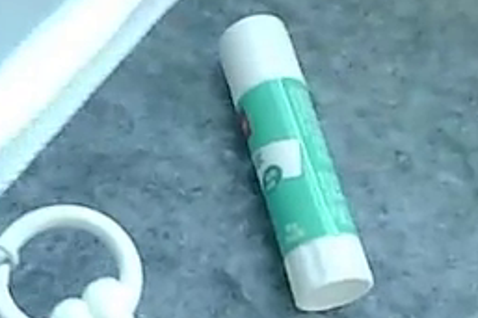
### How broad is the green glue stick?
1.9 cm.

### depth of the green glue stick
A. 20.6 cm
B. 10.3 cm
A

### So how long's the green glue stick?
A. 4.4 cm
B. 2.3 cm
C. 8.5 cm
D. 1.2 cm
C

